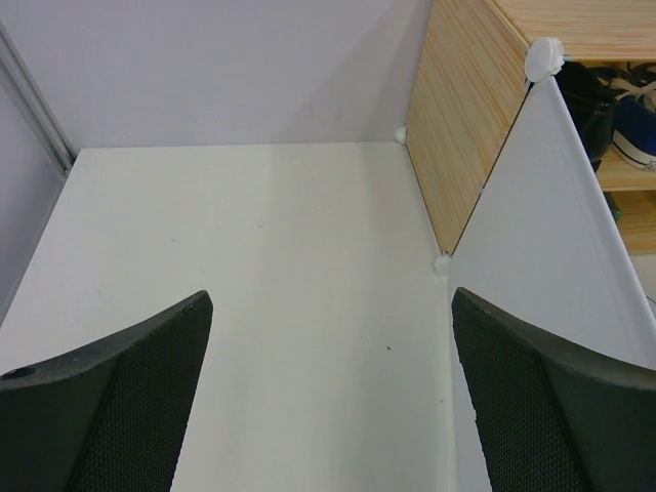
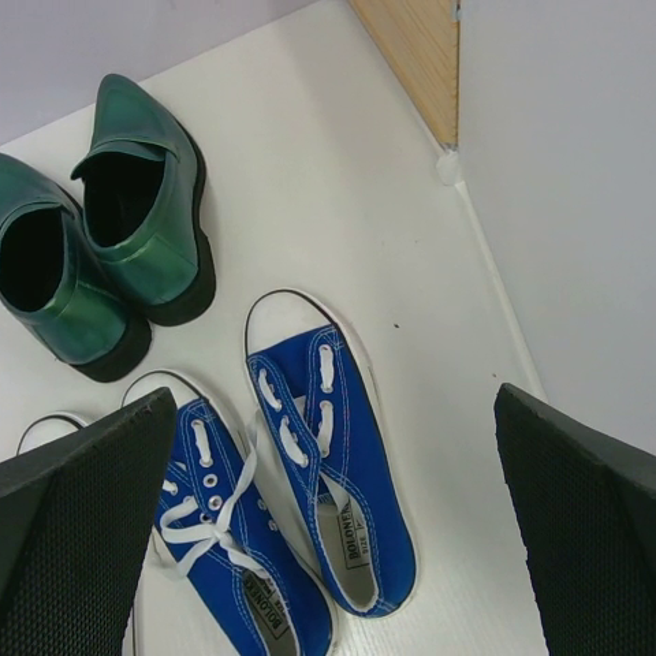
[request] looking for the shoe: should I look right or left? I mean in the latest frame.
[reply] Left.
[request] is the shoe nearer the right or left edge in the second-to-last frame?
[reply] Right.
